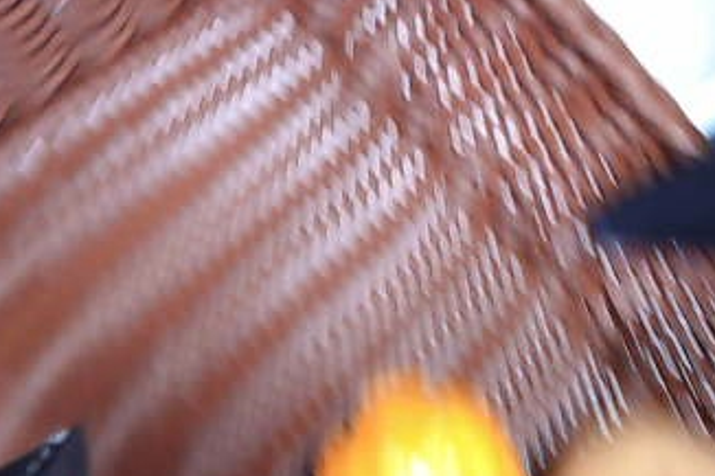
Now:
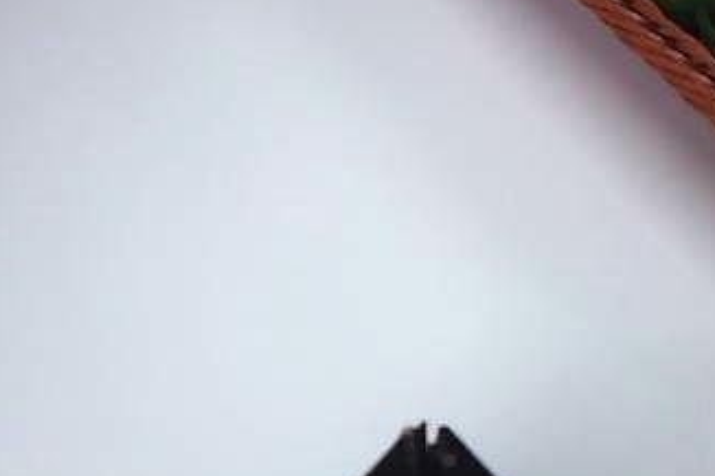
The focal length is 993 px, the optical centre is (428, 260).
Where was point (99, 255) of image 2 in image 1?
out of view
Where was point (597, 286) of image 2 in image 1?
out of view
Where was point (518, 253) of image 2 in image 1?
out of view
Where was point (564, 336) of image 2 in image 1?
out of view
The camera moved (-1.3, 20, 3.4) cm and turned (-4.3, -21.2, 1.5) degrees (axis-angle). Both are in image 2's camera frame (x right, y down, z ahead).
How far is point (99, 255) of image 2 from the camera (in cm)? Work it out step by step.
Match in image 1: out of view, so can't triangulate
Depth by eye ≈ 39.0 cm
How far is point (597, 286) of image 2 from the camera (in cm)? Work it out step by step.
Match in image 1: out of view, so can't triangulate
Depth by eye ≈ 33.8 cm
